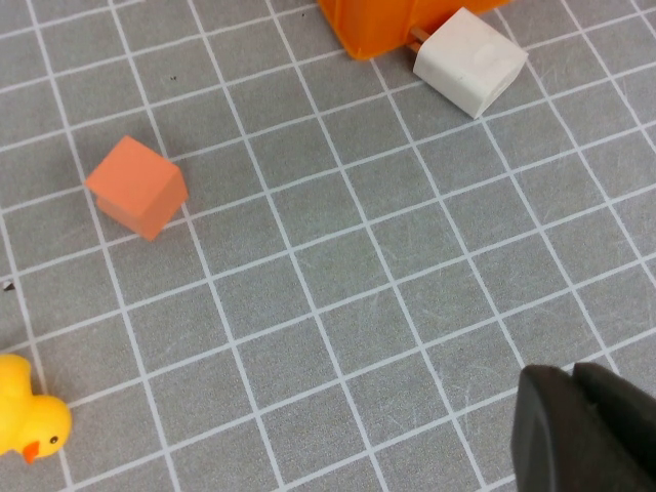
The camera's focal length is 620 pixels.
<question>Give me the depth of the yellow toy duck @ (29, 422). Use centimeters. Number only.</question>
<answer>29.3</answer>
<question>Estimate how far from the lens point (62, 228) is. Use centimeters. Number only.</question>
<answer>36.8</answer>
<question>Tell me the distance from the viewpoint to point (56, 146). Use centimeters. Number only.</question>
<answer>38.4</answer>
